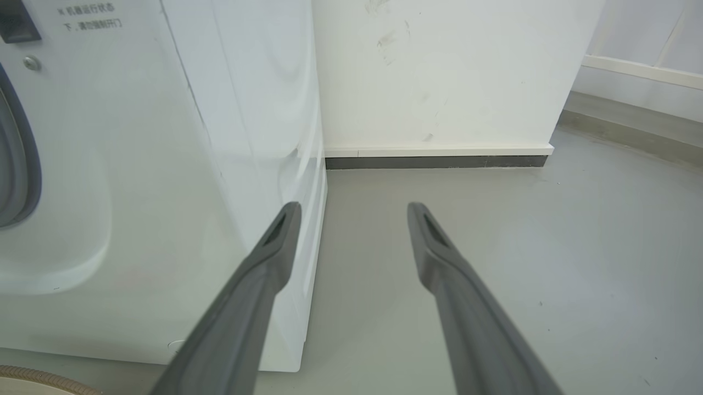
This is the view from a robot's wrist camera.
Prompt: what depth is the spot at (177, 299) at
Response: Approximately 273 millimeters

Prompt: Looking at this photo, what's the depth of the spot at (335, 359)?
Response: Approximately 439 millimeters

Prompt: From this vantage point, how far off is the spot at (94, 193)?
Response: Approximately 210 millimeters

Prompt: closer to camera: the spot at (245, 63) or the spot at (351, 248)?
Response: The spot at (245, 63)

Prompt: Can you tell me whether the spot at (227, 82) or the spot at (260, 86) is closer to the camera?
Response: The spot at (227, 82)

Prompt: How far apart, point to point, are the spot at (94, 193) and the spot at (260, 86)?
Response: Approximately 161 millimeters

